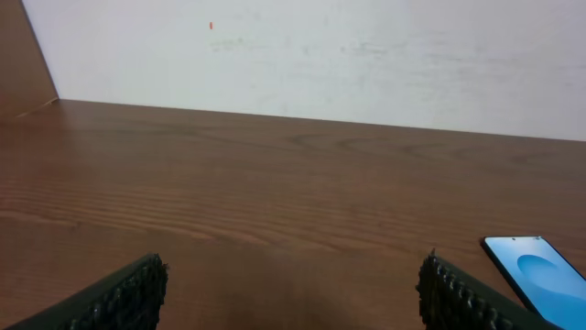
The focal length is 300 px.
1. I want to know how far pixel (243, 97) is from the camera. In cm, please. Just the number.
60.4
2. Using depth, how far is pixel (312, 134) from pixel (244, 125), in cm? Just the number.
13.3
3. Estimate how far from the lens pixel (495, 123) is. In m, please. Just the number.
0.594
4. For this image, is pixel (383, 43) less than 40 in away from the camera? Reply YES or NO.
YES
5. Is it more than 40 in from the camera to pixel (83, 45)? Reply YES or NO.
NO
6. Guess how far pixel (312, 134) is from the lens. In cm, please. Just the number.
55.7
